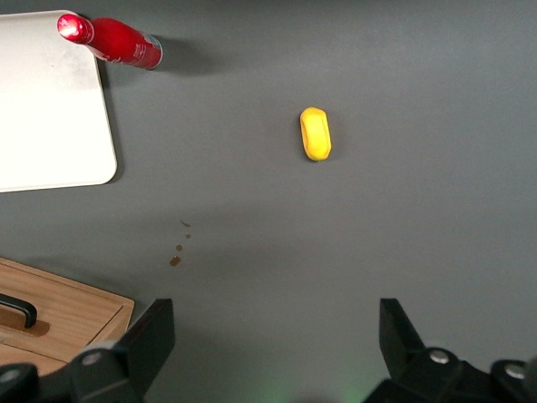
How do I reposition the tool tip sideways and up or down so it's aimed at the bottle? (Unit: mm) Reply in plain English. To face the bottle head-on, the hand should translate 205 mm to the left and 188 mm up.
how much further forward from the fingertips to the bottle
(Unit: mm) Reply in plain English. Along the gripper's pointing direction, the bottle lies ahead of the fingertips by 280 mm.
